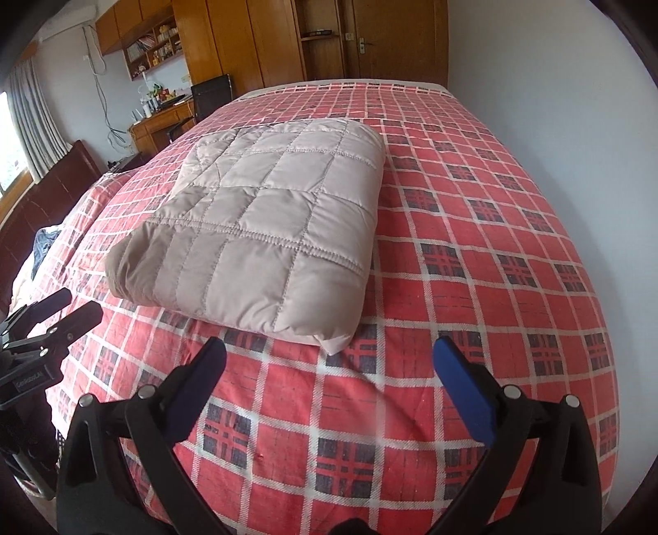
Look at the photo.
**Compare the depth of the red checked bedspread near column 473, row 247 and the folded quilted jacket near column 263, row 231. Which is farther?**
The red checked bedspread

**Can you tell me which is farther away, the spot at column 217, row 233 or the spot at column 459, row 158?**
The spot at column 459, row 158

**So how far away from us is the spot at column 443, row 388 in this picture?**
0.156 meters

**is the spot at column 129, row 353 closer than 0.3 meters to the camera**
Yes

